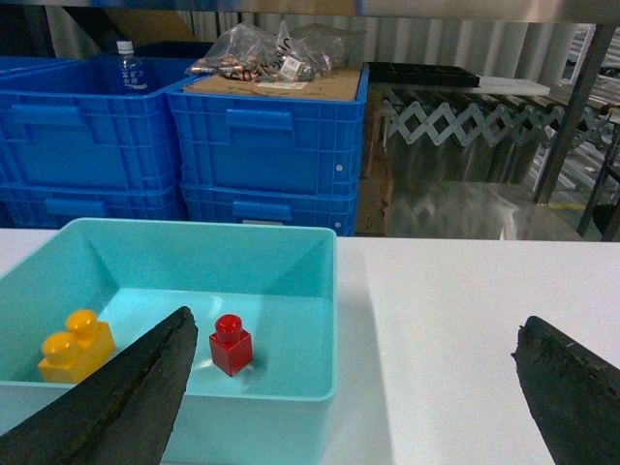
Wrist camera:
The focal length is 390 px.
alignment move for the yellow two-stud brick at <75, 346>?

22.9 centimeters to the left, 18.8 centimeters down.

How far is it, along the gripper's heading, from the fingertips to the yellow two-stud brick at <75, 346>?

17.6 centimeters.

